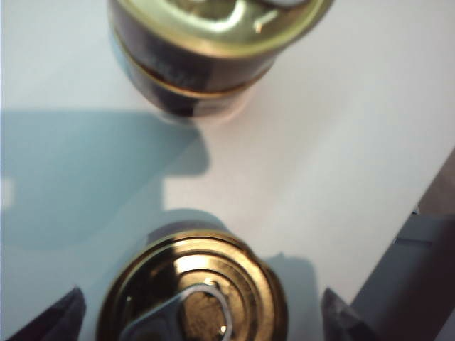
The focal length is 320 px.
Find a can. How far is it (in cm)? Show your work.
Location: (197, 285)
Endpoints: (112, 285), (279, 285)
Span in pixels = 279 - 112 = 167 px
Real span ≈ 4.9 cm
Depth = focal length · real span / span in pixels = 320 · 4.9 / 167 = 9.4 cm
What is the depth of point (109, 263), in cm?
12.4
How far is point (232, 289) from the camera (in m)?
0.097
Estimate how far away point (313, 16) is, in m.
0.071
